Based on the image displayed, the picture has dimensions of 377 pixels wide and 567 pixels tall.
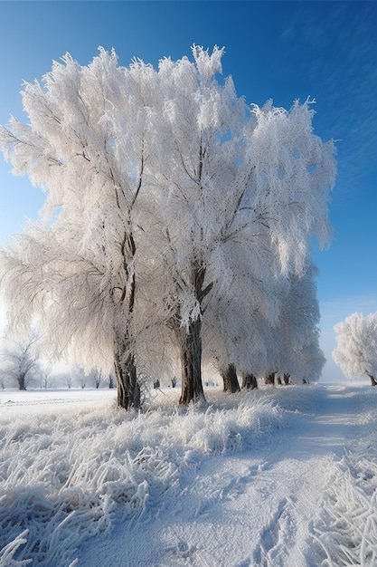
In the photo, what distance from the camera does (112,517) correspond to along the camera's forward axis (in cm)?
245

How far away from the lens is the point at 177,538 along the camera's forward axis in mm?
2258

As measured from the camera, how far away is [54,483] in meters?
2.76

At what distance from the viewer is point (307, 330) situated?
1666 centimetres

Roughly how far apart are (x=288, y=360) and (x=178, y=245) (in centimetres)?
1176

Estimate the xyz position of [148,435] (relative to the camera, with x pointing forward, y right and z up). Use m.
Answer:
(4.22, -0.55, -2.10)

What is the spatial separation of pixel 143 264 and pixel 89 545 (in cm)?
779

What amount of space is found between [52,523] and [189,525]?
3.39ft

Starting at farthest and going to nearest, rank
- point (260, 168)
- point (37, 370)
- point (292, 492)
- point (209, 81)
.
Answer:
point (37, 370), point (209, 81), point (260, 168), point (292, 492)

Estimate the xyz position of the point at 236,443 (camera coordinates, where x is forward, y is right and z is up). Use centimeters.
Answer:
(442, 70, -231)

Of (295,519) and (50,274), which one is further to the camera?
(50,274)

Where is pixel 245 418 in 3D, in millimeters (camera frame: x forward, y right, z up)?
(5391, 1008, -2376)

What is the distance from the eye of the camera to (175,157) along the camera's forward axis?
8.99 meters

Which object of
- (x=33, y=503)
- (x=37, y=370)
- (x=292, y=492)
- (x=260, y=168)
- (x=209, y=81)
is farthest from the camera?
(x=37, y=370)

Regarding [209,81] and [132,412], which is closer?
[132,412]

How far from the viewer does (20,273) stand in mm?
8406

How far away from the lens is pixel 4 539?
2059mm

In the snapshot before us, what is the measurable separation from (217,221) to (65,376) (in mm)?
82519

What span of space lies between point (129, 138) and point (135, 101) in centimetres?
168

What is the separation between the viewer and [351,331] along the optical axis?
39844 millimetres

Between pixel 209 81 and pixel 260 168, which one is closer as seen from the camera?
pixel 260 168

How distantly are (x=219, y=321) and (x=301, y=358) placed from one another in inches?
604

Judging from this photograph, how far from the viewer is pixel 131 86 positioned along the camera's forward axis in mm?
8922
